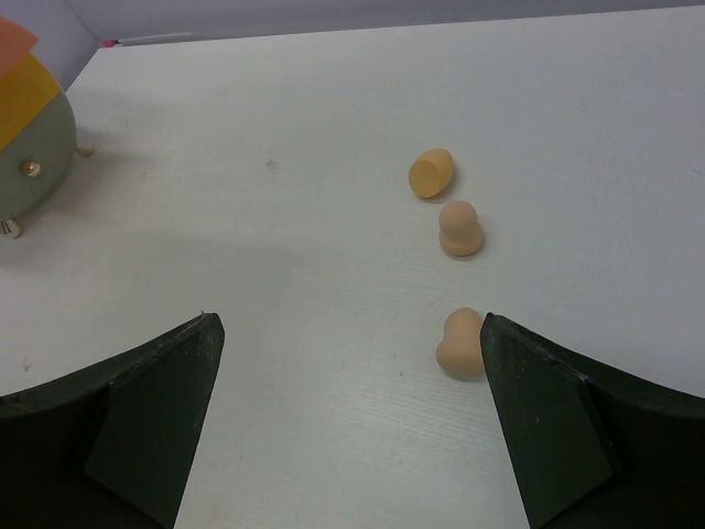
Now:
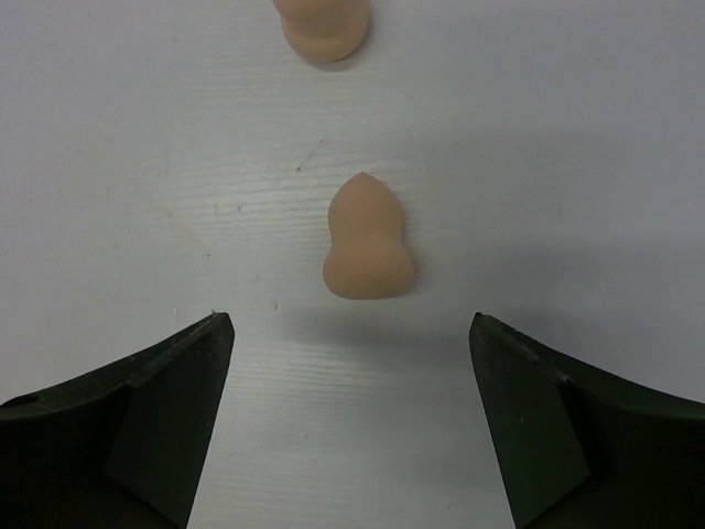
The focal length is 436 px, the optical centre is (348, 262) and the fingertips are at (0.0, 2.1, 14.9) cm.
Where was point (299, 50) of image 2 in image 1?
[444, 247]
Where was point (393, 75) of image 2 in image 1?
[492, 267]
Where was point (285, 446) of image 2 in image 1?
[385, 465]
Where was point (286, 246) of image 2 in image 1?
[416, 341]
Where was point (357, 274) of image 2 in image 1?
[456, 351]
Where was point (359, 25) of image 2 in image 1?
[478, 241]
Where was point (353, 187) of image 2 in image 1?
[460, 310]
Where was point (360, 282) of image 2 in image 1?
[457, 356]
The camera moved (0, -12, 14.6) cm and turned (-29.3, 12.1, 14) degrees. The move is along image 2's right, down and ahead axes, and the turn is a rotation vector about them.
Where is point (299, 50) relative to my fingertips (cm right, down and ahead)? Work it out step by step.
Same point in image 1: (444, 247)
Lens distortion: small
Without the rotation = (444, 247) rotated by (29.3, -12.1, -14) degrees = (320, -14)
Shift in y = -14 - 50 = -64 px
Pixels from centre = -14 - 262 = -276 px
Depth = (focal length * move down - pixels from centre * move ahead) / shift = (436 * (-12) - (-276) * 14.6) / (-64) = (-5232 - (-4029.6)) / (-64) = -1202.4 / (-64) = 18.8 cm
Right of the camera ~ -2.2 cm
Down from the camera ~ -9.3 cm
Offset = (right, down, depth) - fingertips = (-2.2, -9.3, 18.8) - (0.0, 2.1, 14.9) = (-2.2, -11.4, 3.9) cm
Between the fingers? no
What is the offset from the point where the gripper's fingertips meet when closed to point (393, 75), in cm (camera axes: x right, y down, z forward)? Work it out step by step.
Same point in image 1: (492, 267)
Lens distortion: small
Without the rotation = (492, 267) rotated by (29.3, -12.1, -14) degrees = (375, 2)
Shift in y = 2 - 75 = -73 px
Pixels from centre = 2 - 262 = -260 px
Depth = (focal length * move down - pixels from centre * move ahead) / shift = (436 * (-12) - (-260) * 14.6) / (-73) = (-5232 - (-3796)) / (-73) = -1436 / (-73) = 19.7 cm
Right of the camera = (x - centre x) * depth / focal length = (393 - 348) * 19.7 / 436 = 2.0 cm
Down from the camera = (y - centre y) * depth / focal length = (75 - 262) * 19.7 / 436 = -8.4 cm
Offset = (right, down, depth) - fingertips = (2.0, -8.4, 19.7) - (0.0, 2.1, 14.9) = (2.0, -10.5, 4.8) cm
Between the fingers? no
